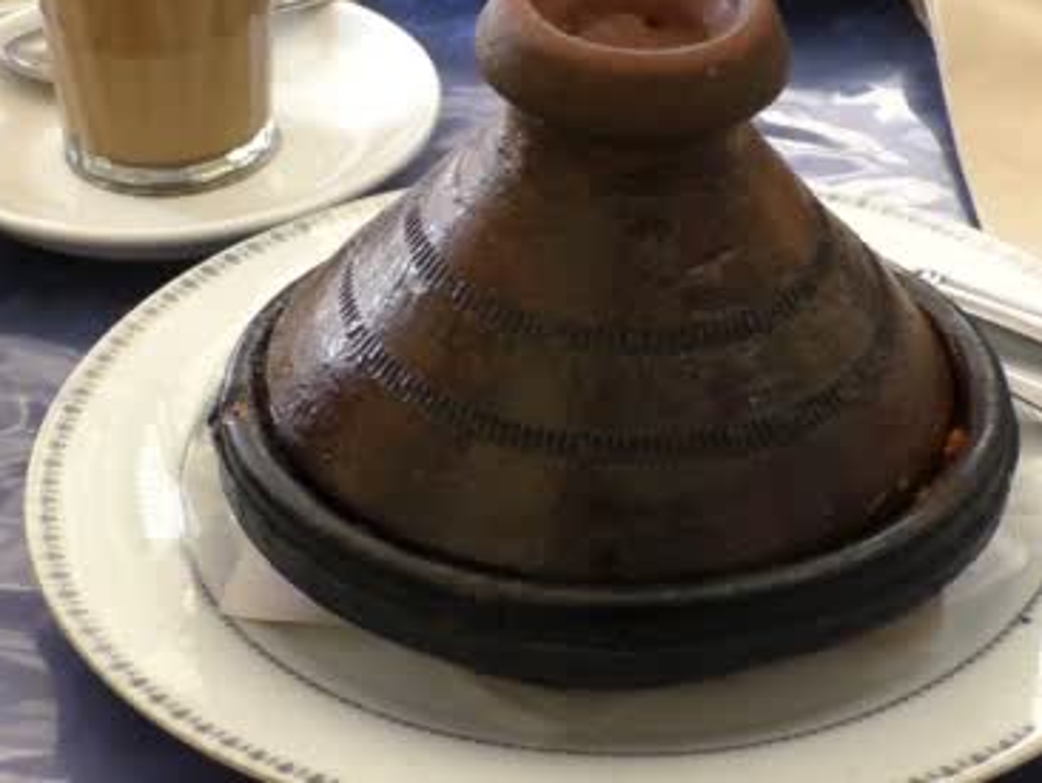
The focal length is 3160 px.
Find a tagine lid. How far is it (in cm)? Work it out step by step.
Location: (610, 311)
Edge pixels: (348, 516), (792, 175)
Span in the image = √((792 − 348)² + (516 − 175)²) = 560 px
Real span ≈ 11.7 cm
Distance from the camera = focal length × real span ÷ span in the image = 3160 × 11.7 ÷ 560 = 66.0 cm
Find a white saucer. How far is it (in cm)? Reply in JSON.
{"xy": [311, 163], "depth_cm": 90.0}
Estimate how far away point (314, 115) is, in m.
0.923
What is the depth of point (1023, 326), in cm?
76.4
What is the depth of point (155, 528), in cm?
71.5
